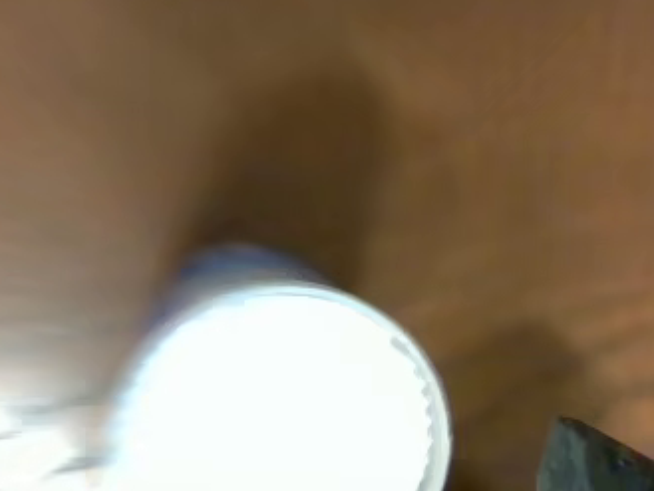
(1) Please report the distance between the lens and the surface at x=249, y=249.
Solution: The surface at x=249, y=249 appears at a camera distance of 229 millimetres.
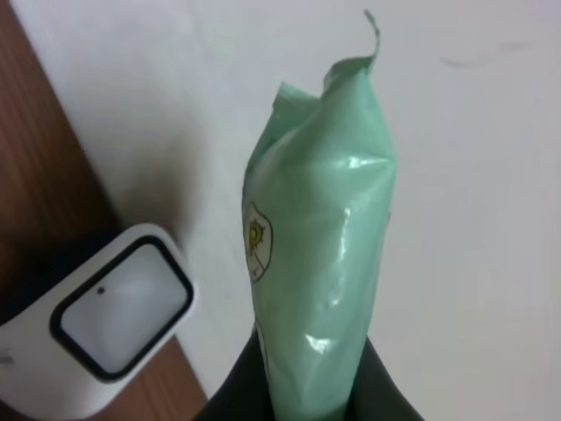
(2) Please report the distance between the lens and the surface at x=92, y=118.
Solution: The surface at x=92, y=118 appears at a camera distance of 323 millimetres.
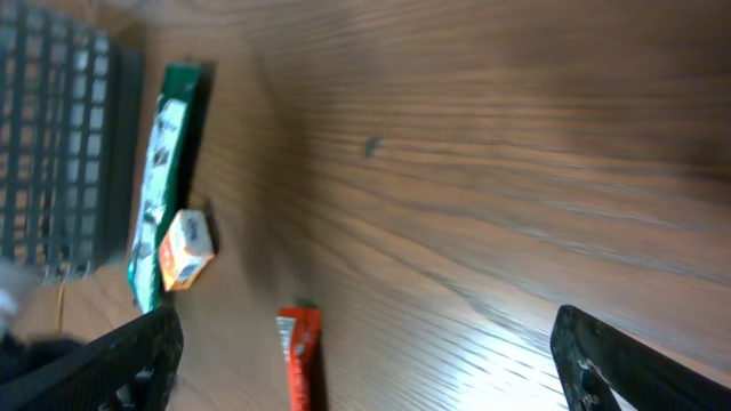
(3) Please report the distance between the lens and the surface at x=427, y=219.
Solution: The surface at x=427, y=219 appears at a camera distance of 207 millimetres.
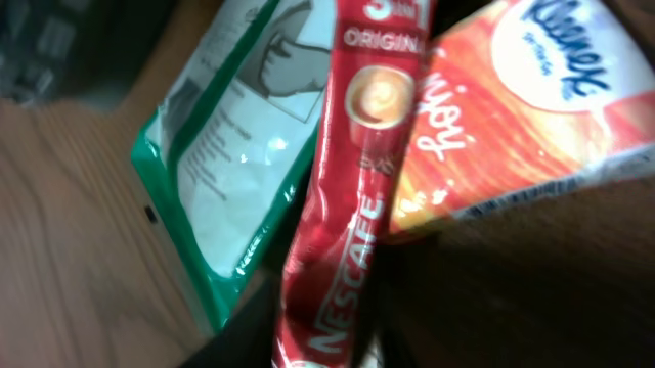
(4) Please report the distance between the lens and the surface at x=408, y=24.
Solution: The surface at x=408, y=24 appears at a camera distance of 85 millimetres.
